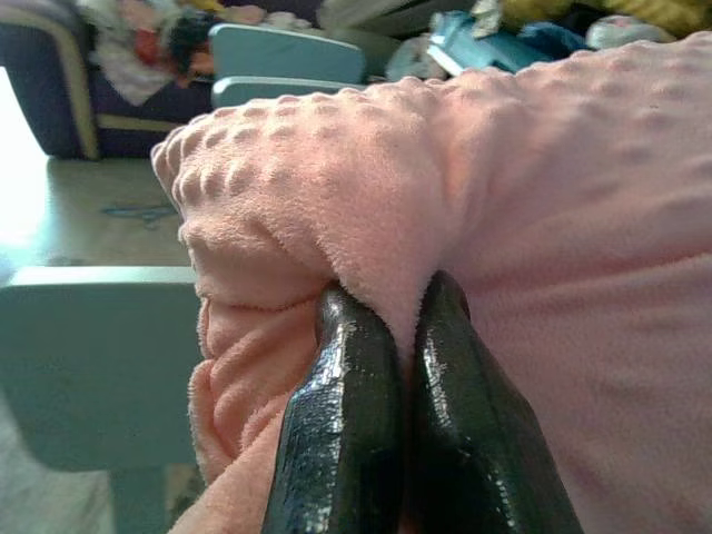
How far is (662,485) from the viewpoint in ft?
0.27

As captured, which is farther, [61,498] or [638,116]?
[61,498]

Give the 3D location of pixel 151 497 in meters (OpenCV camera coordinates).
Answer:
(-0.179, 0.202, 0.382)

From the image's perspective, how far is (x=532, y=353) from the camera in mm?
98

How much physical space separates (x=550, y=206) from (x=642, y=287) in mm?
28

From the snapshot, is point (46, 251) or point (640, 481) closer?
point (640, 481)

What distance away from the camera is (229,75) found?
1029mm

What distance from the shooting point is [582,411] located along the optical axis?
0.09m

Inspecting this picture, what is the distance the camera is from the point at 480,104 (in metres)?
0.13

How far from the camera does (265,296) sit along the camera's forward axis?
0.11 meters

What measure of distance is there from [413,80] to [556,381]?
116mm

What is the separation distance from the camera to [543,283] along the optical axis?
10.4cm

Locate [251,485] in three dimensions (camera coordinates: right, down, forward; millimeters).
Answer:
(-17, 35, 71)

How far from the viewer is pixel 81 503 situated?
763mm

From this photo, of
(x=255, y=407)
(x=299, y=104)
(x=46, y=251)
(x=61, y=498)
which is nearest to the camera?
(x=255, y=407)

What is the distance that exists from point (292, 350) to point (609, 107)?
119 millimetres

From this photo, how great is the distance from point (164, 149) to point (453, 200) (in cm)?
11.0

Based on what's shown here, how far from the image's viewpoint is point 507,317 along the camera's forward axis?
0.336 ft

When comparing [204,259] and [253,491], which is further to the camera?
[204,259]

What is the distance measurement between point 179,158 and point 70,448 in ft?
0.96

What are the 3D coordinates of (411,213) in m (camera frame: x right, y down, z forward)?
(0.009, -0.009, 0.083)

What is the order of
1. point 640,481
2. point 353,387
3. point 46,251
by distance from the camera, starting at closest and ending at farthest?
point 353,387 → point 640,481 → point 46,251
